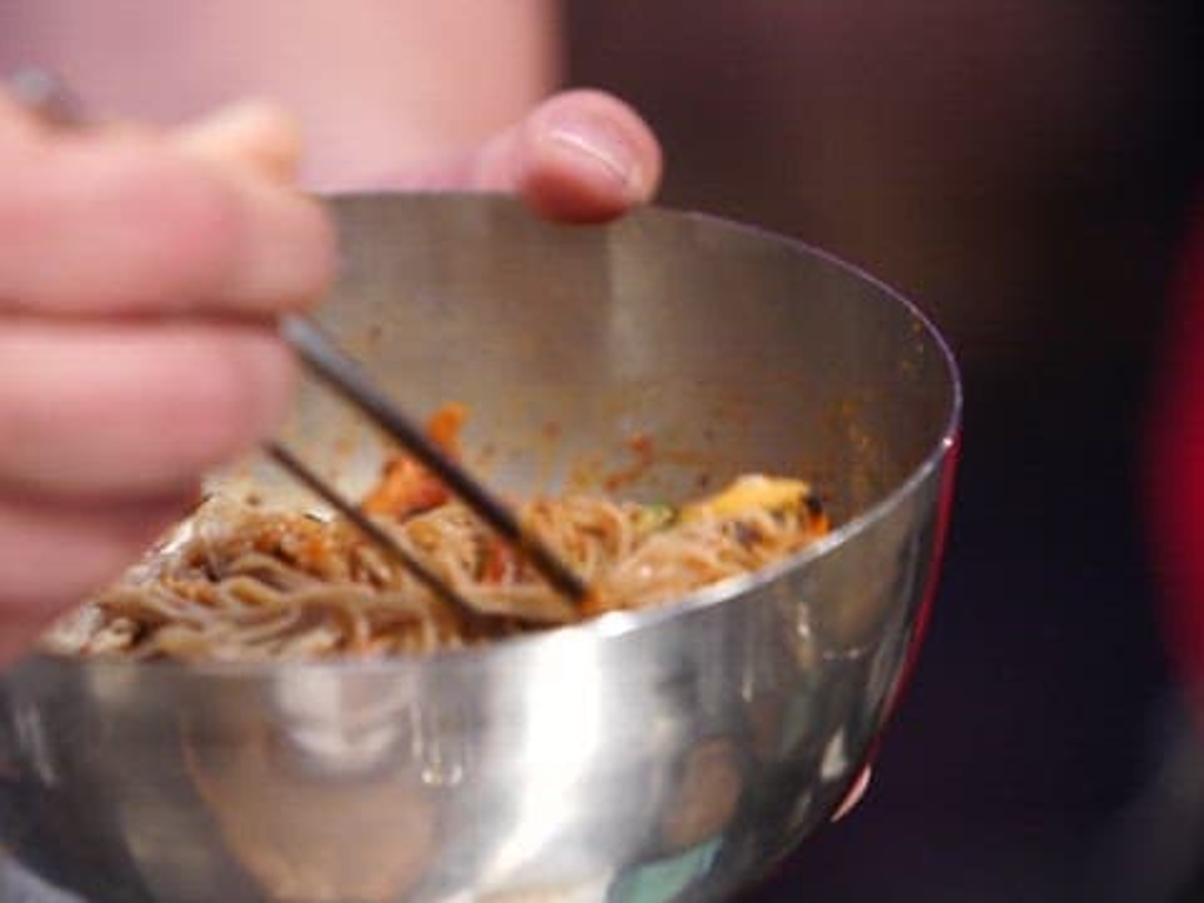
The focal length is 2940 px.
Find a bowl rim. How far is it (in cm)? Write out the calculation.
Location: (610, 620)
Edge pixels: (1, 673), (956, 372)
Size in pixels = √((956 − 1)² + (673 − 372)²) = 1001 px
Real size ≈ 19.0 cm
Depth = focal length × real size / size in pixels = 2940 × 19.0 / 1001 = 55.8 cm
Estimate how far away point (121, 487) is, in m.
0.501
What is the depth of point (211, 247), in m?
0.495
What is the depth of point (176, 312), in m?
0.500
